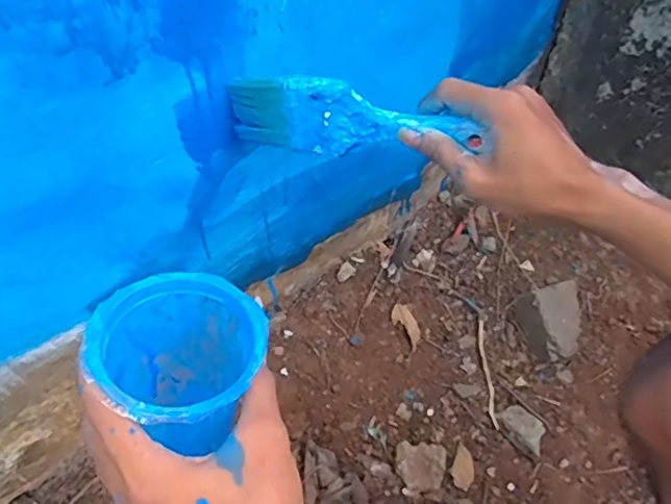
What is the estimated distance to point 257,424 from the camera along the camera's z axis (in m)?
0.311

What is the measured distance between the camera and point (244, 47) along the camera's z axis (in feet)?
1.407

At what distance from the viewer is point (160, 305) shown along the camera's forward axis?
35.7 cm

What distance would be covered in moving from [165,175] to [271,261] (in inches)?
8.48

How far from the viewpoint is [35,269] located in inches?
17.04

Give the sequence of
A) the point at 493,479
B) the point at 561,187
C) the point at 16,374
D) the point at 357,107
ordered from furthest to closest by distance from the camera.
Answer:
the point at 493,479, the point at 16,374, the point at 357,107, the point at 561,187

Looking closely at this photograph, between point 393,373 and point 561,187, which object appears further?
point 393,373

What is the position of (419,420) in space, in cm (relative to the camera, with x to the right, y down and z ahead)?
(9.5, 19.1, 67.7)

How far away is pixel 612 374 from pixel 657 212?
15.64 inches

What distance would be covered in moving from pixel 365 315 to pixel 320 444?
0.537 feet

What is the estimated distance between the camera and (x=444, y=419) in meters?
0.678

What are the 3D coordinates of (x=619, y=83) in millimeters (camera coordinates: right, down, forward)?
(337, -200, 707)

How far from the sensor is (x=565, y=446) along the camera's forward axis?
0.678m

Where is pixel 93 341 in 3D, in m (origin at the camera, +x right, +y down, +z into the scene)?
(-0.126, 0.046, 0.309)

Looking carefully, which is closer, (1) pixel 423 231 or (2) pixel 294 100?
(2) pixel 294 100

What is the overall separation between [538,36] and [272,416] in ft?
1.964

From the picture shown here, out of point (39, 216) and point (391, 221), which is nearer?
point (39, 216)

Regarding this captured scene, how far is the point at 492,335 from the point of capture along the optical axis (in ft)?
2.347

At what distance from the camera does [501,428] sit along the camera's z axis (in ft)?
2.223

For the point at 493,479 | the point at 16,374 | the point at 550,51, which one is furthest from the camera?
the point at 550,51

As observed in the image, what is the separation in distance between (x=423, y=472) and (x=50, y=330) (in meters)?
0.402

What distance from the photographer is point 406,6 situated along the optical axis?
526 millimetres

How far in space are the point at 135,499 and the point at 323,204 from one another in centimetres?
43.5
